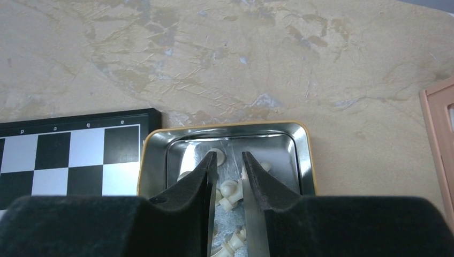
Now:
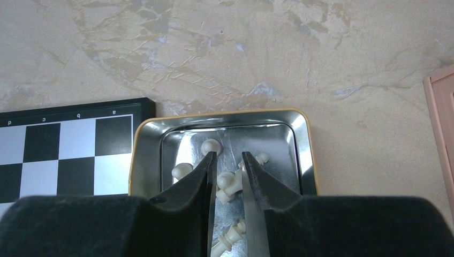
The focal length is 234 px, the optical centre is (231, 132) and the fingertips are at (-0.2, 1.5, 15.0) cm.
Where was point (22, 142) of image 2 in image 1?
[34, 150]
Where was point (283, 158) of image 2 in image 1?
[284, 168]
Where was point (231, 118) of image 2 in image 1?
[234, 129]
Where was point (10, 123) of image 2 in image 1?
[23, 132]
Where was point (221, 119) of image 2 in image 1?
[225, 130]
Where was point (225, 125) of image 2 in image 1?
[228, 135]
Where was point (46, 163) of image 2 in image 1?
[56, 171]
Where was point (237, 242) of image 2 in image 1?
[240, 248]
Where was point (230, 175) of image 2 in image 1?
[233, 183]
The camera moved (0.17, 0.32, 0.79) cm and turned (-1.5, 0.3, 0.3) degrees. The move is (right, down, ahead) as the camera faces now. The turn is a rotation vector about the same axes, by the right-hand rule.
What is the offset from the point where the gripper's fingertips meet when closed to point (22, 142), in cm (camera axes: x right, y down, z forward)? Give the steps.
In image 1: (34, 150)
Lens distortion: small
Corrected for the turn = (34, 150) rotated by (1.5, -0.3, -0.3) degrees = (32, 145)
Parallax in x = 32 − 22 = 10 px
Pixels from centre = 32 − 231 = -199 px
Depth = (focal length × move right − pixels from centre × move ahead) / parallax = (234 × 0.17 − (-199) × 0.79) / 10 = (39.78 − (-157.21)) / 10 = 196.99 / 10 = 19.7 cm
Right of the camera ≈ -17.9 cm
Down from the camera ≈ 0.9 cm
From the fingertips = (right, down, depth) − fingertips = (-17.9, 0.9, 19.7) − (-0.2, 1.5, 15.0) = (-17.7, -0.6, 4.7) cm
Would closing now pinch that exact spot? no
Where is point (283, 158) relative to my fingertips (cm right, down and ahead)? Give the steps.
In image 1: (284, 168)
Lens distortion: small
Corrected for the turn = (284, 168) rotated by (1.5, -0.3, -0.3) degrees = (283, 161)
Parallax in y = 161 − 158 = 3 px, too small to triangulate
Depth ≈ 18.8 cm
Right of the camera = (x − centre x) × depth / focal length = (283 − 231) × 18.8 / 234 = 4.2 cm
Down from the camera = (y − centre y) × depth / focal length = (158 − 132) × 18.8 / 234 = 2.1 cm
From the fingertips = (right, down, depth) − fingertips = (4.2, 2.1, 18.8) − (-0.2, 1.5, 15.0) = (4.4, 0.6, 3.8) cm
Would closing now pinch that exact spot? no
